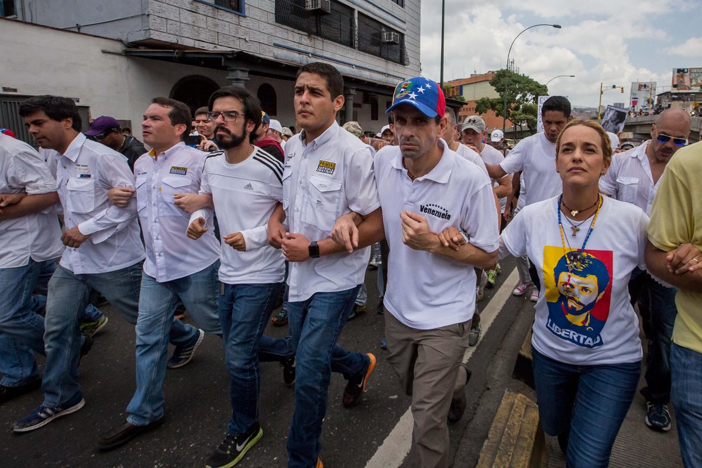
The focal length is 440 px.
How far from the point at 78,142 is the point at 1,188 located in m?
0.65

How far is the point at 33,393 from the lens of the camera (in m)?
3.57

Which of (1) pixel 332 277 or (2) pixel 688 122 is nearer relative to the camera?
(1) pixel 332 277

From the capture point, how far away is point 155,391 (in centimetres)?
302

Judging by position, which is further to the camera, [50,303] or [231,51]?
[231,51]

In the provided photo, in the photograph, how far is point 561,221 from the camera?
7.25ft

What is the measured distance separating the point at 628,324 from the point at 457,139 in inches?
188

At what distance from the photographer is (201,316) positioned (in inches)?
129

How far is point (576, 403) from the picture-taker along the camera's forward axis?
221 cm

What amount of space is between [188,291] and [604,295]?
264 cm

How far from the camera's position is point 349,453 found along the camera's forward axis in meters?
2.81

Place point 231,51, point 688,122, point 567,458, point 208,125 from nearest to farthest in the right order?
point 567,458, point 688,122, point 208,125, point 231,51

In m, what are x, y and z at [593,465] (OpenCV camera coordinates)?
(1.11, 1.06, 2.03)

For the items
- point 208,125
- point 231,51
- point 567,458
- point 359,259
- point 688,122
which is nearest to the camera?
point 567,458

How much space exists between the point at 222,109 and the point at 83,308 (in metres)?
1.88

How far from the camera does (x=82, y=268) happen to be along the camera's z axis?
3.24 m

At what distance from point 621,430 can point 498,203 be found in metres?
1.77

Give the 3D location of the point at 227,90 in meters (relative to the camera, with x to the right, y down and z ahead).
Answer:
(-0.82, -0.95, 2.93)

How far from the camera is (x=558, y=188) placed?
4.29 m

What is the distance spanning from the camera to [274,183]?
9.45 feet

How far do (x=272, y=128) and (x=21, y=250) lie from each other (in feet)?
12.7

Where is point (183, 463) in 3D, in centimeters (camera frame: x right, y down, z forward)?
(-104, 142, 275)

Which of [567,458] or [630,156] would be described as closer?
[567,458]
